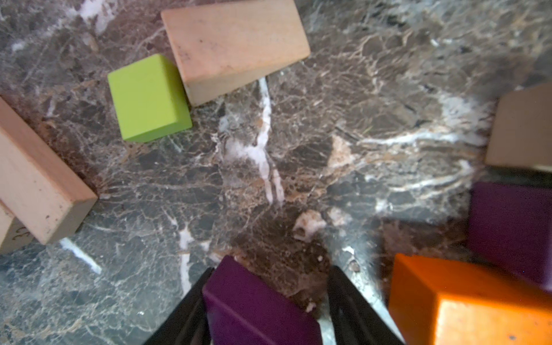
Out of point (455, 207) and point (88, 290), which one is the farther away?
point (88, 290)
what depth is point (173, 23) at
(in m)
0.077 metres
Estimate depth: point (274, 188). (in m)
0.099 metres
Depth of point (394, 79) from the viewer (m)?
0.090 metres
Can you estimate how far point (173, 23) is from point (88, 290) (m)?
0.146 metres
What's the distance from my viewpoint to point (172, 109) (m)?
0.088 metres
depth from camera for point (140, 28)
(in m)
0.104 metres
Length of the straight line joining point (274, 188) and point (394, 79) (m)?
0.074 metres
